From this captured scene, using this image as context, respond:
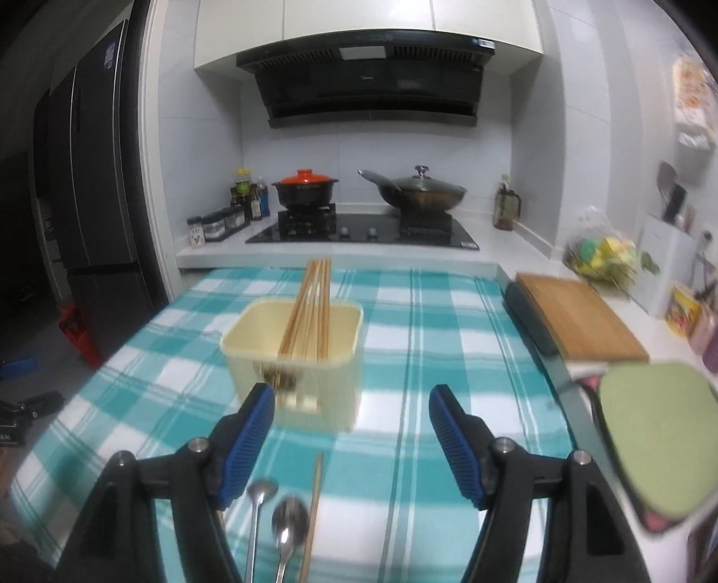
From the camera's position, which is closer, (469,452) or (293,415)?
(469,452)

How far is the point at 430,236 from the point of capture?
907 millimetres

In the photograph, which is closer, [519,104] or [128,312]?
[519,104]

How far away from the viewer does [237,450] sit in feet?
0.230

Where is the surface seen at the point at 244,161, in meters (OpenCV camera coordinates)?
(-0.555, -0.648, 1.229)

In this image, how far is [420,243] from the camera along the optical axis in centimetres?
84.8

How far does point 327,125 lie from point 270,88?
1.027ft

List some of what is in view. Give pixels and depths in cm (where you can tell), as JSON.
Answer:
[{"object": "chopstick", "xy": [314, 506], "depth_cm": 23.8}, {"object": "orange-lidded pot", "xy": [305, 188], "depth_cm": 93.5}, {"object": "wooden cutting board", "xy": [578, 319], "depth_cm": 41.0}, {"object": "spoons", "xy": [285, 524], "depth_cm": 20.2}, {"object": "wok", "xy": [420, 193], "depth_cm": 83.2}, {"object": "green mat", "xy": [663, 435]}]

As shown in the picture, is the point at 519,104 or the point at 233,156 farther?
the point at 233,156

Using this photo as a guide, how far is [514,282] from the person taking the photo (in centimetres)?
57.9

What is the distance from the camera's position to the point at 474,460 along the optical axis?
0.221ft

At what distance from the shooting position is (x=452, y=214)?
1.225 meters

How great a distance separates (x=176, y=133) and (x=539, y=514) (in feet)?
4.189

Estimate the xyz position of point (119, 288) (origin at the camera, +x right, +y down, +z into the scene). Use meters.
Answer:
(-0.999, -0.031, 0.890)

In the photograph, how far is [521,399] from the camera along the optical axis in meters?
0.361

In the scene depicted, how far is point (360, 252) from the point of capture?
0.779 metres

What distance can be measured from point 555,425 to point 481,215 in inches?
42.41

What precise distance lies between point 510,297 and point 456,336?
7.28 inches
